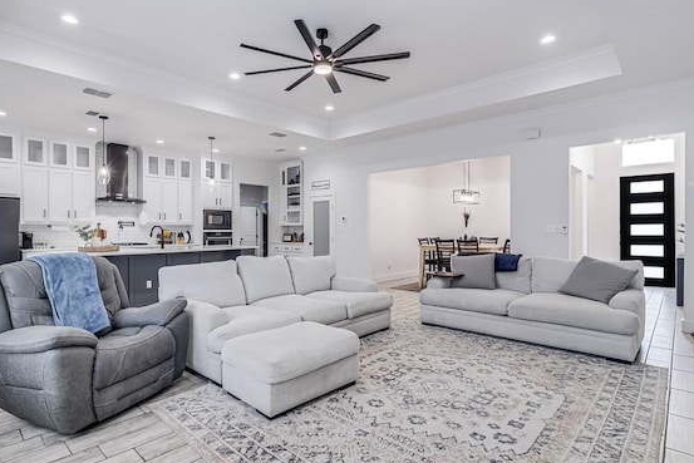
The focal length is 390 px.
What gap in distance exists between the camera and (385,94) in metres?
5.86

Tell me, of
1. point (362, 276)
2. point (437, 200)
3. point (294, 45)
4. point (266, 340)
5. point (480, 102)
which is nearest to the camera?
point (266, 340)

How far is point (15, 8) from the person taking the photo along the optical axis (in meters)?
3.38

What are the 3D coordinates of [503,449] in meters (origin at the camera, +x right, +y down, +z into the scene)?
(0.86, 1.20, 2.18)

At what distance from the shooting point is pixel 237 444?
217 cm

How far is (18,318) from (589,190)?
9947 millimetres

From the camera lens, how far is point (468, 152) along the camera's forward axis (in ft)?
21.1

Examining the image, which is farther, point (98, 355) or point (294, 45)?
point (294, 45)

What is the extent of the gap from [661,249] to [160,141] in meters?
10.1

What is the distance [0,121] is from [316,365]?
6.44 meters

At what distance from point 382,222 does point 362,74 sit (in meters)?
5.07

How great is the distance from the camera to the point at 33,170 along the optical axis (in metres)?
6.17

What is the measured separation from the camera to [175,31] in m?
3.86

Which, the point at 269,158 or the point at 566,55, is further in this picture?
the point at 269,158

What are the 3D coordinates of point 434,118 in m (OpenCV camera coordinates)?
(1.29, -1.67, 6.01)

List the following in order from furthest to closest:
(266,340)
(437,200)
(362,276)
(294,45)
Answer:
(437,200), (362,276), (294,45), (266,340)

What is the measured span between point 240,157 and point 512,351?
6.96 metres

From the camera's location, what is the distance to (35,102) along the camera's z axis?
16.0ft

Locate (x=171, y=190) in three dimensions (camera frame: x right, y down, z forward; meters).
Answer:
(-3.56, -0.83, 7.84)

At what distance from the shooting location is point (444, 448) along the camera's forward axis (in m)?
2.18

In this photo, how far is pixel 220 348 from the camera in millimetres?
2875

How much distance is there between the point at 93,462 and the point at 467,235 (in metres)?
9.09

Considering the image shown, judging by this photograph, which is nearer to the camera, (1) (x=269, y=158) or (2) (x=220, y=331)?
(2) (x=220, y=331)
